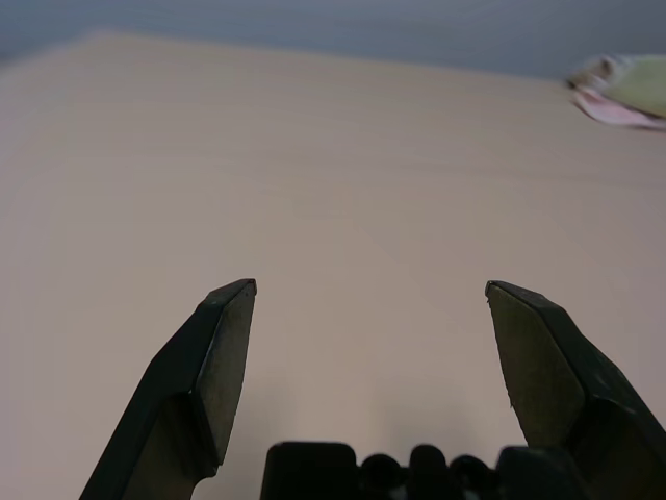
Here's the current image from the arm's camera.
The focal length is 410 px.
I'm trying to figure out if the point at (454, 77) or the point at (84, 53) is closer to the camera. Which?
The point at (84, 53)
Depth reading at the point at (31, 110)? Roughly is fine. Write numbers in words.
Eighteen inches
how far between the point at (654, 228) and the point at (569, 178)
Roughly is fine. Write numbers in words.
Four inches
